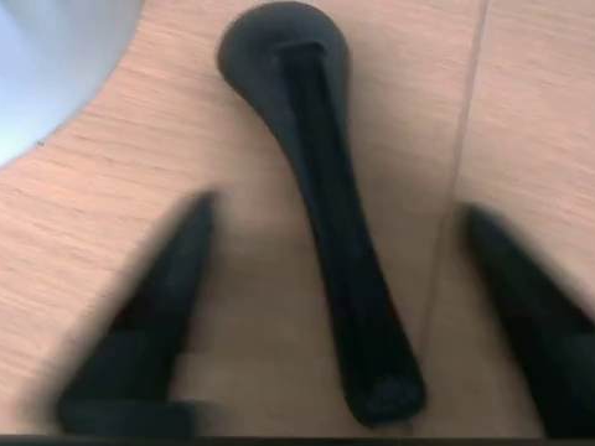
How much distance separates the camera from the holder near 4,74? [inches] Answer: 5 inches
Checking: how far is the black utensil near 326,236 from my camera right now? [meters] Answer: 0.13 meters
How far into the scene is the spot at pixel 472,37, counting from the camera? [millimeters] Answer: 172 millimeters
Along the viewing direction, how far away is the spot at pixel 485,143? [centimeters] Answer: 16 centimeters
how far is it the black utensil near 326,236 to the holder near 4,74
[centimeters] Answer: 11 centimeters
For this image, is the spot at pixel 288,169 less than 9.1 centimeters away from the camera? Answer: nope
